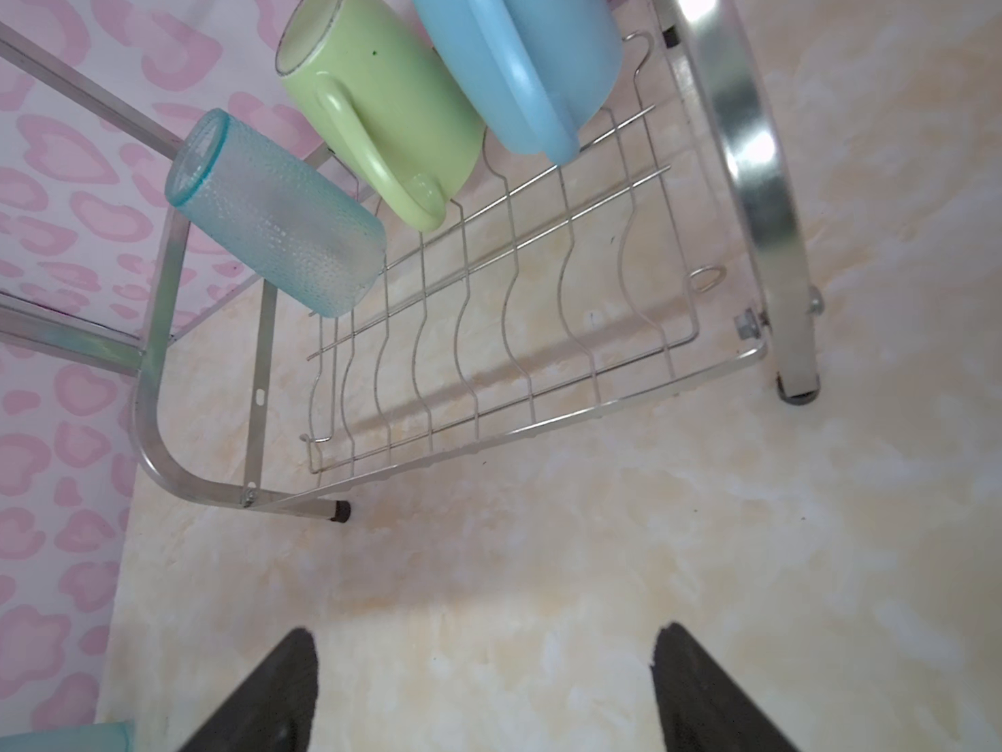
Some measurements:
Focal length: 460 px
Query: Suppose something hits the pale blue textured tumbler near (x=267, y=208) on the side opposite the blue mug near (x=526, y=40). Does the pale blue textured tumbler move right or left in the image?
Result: right
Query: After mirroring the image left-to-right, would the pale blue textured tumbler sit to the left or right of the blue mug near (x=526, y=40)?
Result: right
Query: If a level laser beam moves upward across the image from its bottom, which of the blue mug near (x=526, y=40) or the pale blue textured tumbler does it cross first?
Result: the pale blue textured tumbler
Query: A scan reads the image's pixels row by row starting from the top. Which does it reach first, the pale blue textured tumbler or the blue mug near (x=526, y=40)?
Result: the blue mug
